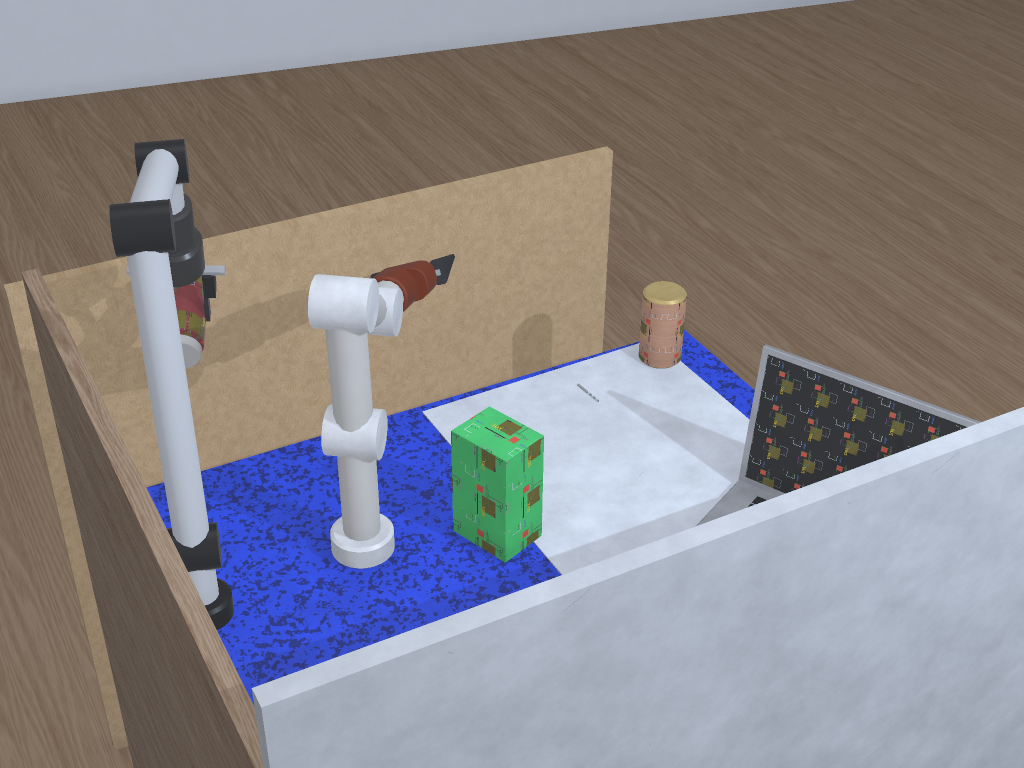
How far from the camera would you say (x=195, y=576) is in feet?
5.327

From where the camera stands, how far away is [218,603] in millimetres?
1655

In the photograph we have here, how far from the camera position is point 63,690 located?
258.2 centimetres

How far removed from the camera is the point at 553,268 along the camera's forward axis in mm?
2372

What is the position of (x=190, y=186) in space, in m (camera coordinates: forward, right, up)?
(4.277, -0.995, 0.611)

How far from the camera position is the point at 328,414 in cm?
166.0

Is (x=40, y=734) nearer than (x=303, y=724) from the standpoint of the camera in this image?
No

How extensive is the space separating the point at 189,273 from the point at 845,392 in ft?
2.810

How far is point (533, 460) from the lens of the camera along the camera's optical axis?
5.639ft

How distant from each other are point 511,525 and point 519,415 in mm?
317

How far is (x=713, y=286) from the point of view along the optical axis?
3803mm

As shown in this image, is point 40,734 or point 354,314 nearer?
point 354,314

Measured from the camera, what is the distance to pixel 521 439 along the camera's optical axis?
170.7 centimetres

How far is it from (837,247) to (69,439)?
2.783m

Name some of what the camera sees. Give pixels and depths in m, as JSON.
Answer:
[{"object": "box", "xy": [497, 483], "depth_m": 1.702}]

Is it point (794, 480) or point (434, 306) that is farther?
point (434, 306)

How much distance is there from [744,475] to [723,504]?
2.42 inches

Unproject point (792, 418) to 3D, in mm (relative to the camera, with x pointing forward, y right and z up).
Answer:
(1802, 366, -45)
